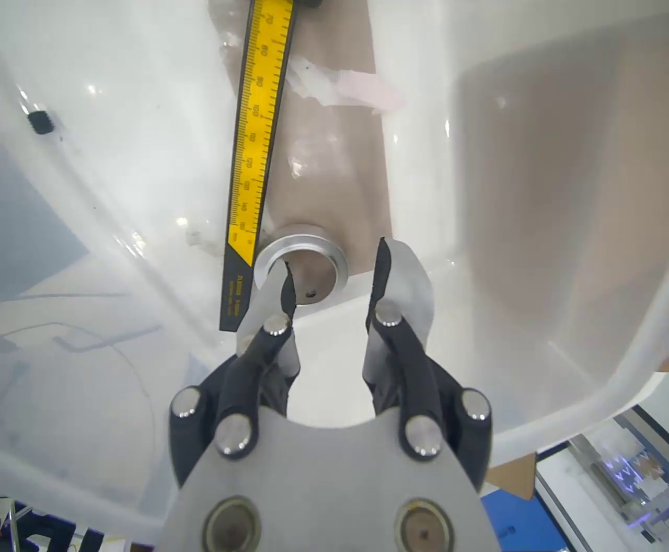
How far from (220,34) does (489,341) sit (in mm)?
166

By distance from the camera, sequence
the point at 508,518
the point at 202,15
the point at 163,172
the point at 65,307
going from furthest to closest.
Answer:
the point at 508,518 → the point at 65,307 → the point at 163,172 → the point at 202,15

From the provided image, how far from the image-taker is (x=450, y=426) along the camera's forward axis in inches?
2.53

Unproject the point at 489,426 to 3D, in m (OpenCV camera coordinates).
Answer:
(0.040, 0.041, 0.061)

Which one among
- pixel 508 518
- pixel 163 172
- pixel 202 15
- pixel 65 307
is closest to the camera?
pixel 202 15

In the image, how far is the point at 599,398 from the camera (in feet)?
0.261

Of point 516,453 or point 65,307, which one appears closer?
point 516,453

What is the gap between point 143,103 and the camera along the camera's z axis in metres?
0.093

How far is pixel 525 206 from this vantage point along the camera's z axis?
9.6cm

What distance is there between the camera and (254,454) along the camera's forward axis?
0.054 metres

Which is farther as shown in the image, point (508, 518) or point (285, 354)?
point (508, 518)

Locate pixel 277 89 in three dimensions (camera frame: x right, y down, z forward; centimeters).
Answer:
(-2.1, -6.6, 9.2)

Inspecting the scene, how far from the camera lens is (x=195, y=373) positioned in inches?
6.87

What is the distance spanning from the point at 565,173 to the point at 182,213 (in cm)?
15.3

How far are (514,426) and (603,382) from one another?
3.5 centimetres

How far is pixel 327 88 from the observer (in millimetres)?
100

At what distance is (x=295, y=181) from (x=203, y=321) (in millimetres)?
104

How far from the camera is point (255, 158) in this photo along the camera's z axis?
10.3 cm

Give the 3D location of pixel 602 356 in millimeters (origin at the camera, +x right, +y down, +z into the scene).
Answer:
(94, 32, 81)

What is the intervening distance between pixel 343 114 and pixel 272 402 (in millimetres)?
113

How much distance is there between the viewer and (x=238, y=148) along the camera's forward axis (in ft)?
0.330

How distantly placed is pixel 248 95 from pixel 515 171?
10.7 cm

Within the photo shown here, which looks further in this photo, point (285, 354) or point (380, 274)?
point (380, 274)
